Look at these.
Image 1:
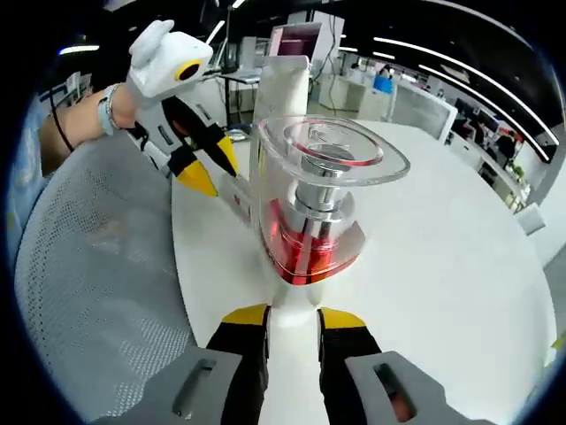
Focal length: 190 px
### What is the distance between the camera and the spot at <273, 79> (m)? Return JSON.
{"value_m": 0.070}

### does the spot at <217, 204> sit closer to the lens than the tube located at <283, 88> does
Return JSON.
{"value": false}

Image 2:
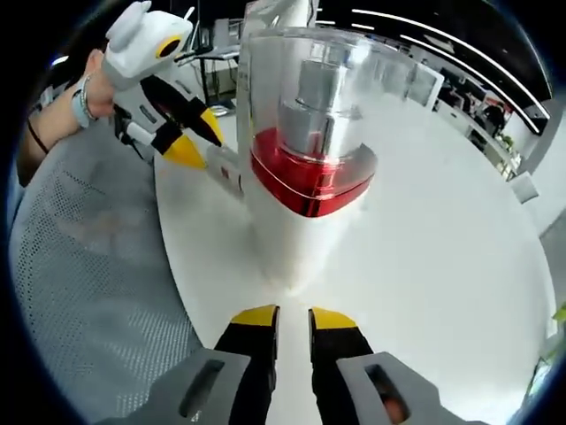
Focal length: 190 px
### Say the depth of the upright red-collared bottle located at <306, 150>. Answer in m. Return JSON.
{"value_m": 0.047}

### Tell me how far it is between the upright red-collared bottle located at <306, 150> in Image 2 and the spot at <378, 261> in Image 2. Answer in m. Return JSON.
{"value_m": 0.166}

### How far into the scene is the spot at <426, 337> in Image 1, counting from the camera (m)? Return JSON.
{"value_m": 0.148}

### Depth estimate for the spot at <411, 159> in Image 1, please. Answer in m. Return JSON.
{"value_m": 0.446}

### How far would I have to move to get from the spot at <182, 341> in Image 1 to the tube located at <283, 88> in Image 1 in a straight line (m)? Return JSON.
{"value_m": 0.209}

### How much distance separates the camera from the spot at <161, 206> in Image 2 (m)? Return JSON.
{"value_m": 0.190}

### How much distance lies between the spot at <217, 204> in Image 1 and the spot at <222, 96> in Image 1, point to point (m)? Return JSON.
{"value_m": 1.628}

